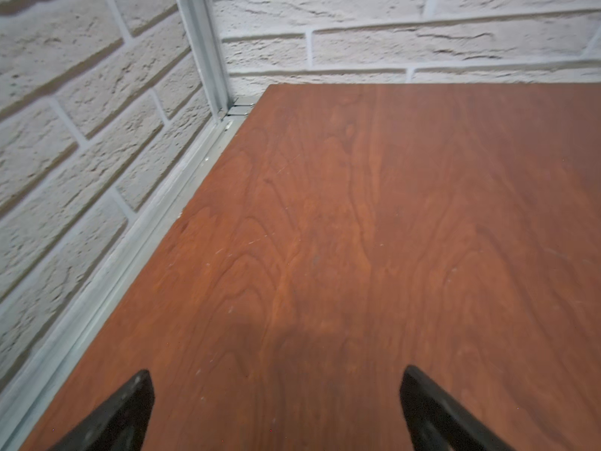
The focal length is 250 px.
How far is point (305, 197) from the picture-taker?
26.8 cm

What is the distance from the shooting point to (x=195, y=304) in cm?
20.0

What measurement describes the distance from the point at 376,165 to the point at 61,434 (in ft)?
1.113

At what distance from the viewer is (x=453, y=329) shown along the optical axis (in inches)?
6.91

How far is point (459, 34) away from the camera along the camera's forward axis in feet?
1.204

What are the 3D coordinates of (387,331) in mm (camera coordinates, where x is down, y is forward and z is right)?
(68, 176, 59)

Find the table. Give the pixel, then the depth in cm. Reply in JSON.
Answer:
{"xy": [432, 234], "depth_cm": 22.6}

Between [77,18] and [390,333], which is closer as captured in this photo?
[390,333]

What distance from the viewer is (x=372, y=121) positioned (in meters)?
0.345

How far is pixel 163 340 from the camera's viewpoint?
0.183 meters

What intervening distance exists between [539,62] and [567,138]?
149mm

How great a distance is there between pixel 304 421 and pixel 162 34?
1.313ft

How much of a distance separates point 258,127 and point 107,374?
312 mm

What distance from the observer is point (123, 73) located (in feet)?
0.847

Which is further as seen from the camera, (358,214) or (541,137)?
(541,137)

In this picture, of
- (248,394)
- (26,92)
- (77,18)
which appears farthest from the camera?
(77,18)

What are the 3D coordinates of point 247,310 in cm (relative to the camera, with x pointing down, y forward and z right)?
(6.2, 19.3, -4.2)

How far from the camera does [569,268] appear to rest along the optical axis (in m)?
0.197
